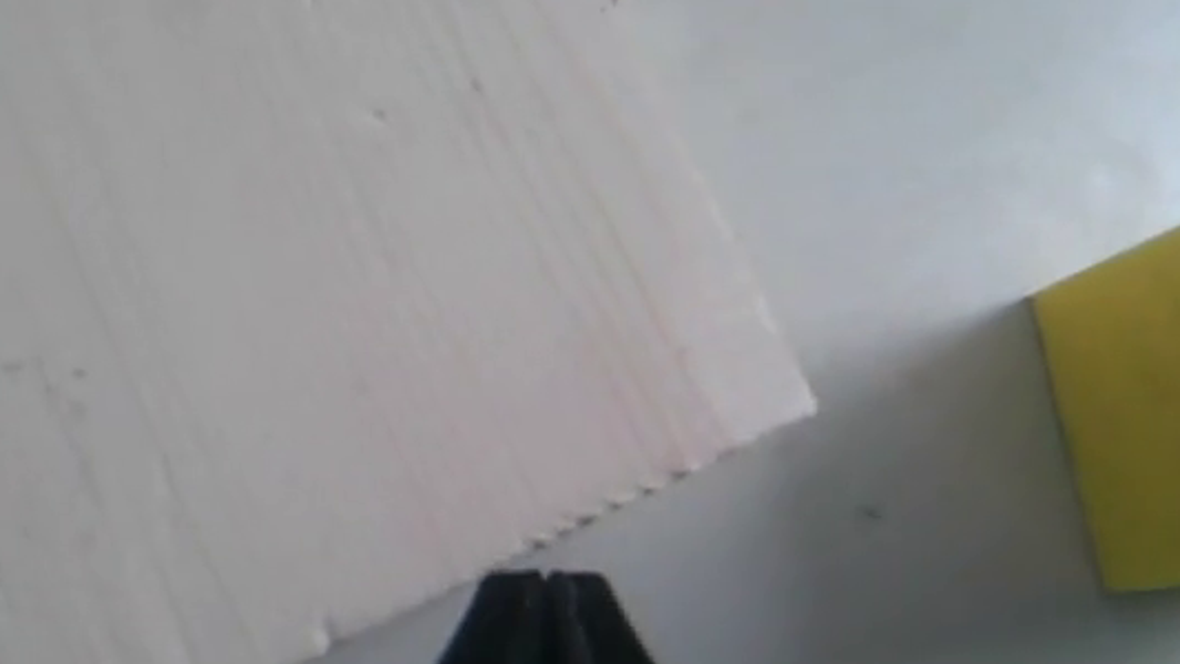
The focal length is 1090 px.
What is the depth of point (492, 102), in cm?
10.9
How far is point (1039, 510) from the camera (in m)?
0.21
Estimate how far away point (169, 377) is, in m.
0.09
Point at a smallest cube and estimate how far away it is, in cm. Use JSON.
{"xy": [1150, 335], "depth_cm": 19.5}
